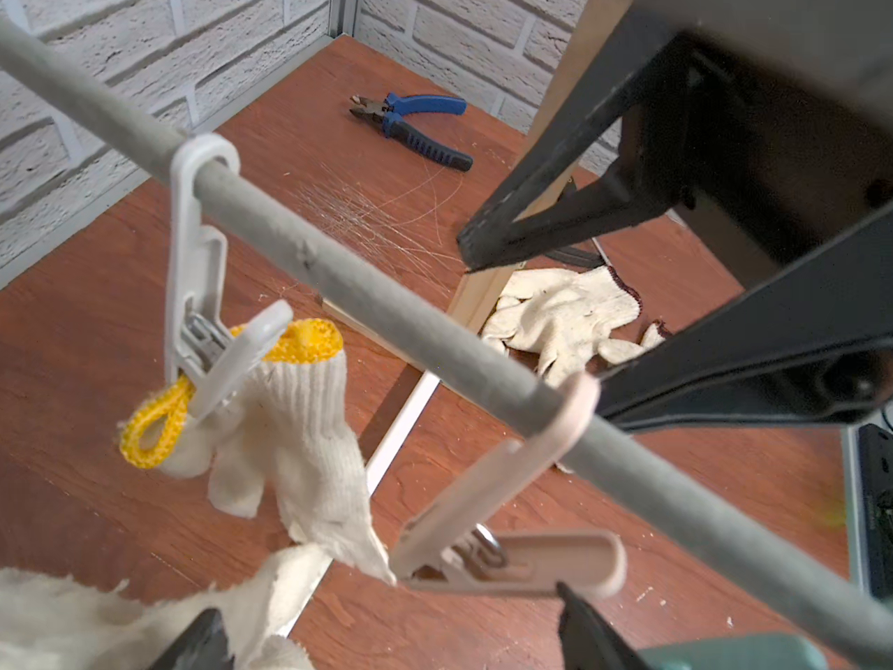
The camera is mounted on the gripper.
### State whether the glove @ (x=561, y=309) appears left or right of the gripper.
right

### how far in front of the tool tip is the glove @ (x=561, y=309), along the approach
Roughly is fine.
342mm

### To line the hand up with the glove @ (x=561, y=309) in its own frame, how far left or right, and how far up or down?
right: 149mm and down: 74mm

